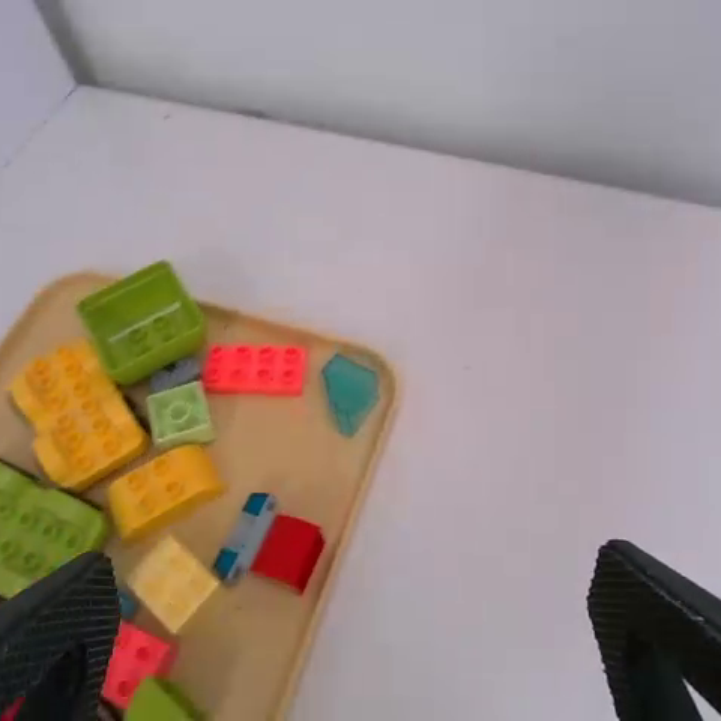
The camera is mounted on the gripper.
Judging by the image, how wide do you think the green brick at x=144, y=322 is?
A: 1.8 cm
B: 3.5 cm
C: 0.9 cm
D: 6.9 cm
D
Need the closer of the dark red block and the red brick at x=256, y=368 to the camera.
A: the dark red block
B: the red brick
A
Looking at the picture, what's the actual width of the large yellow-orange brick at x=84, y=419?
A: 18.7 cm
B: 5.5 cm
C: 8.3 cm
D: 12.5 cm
B
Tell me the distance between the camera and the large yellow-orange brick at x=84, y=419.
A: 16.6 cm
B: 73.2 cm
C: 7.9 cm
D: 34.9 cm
D
